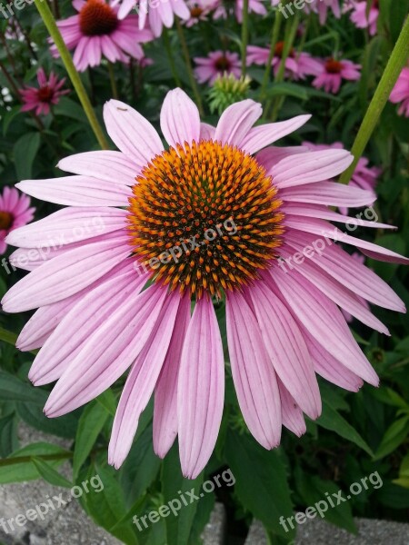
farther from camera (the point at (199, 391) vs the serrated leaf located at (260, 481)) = the serrated leaf located at (260, 481)
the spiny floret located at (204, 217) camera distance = 19 cm
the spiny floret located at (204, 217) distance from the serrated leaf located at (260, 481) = 8 cm
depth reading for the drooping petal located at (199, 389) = 18 cm
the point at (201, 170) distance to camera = 20 cm
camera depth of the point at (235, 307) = 19 cm
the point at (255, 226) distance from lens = 20 cm
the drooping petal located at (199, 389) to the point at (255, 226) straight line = 4 cm
